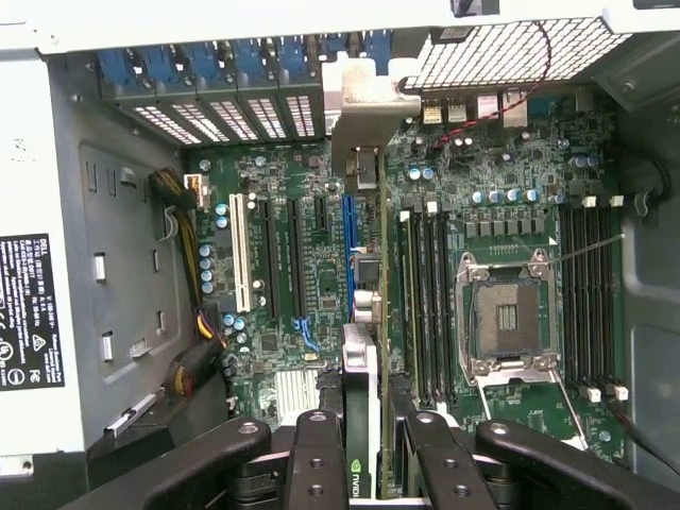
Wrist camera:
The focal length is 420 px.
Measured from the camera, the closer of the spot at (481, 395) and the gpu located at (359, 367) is the gpu located at (359, 367).
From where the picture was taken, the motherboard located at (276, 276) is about 31.3cm away.
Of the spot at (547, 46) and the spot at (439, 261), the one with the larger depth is the spot at (439, 261).
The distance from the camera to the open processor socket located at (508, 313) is 31.8cm.
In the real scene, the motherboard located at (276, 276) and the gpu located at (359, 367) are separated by 18.4cm, point to point.
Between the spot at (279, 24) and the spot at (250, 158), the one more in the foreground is the spot at (279, 24).
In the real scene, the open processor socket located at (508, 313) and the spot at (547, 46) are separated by 18.8cm, point to point.
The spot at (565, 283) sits 31.2cm from the camera.
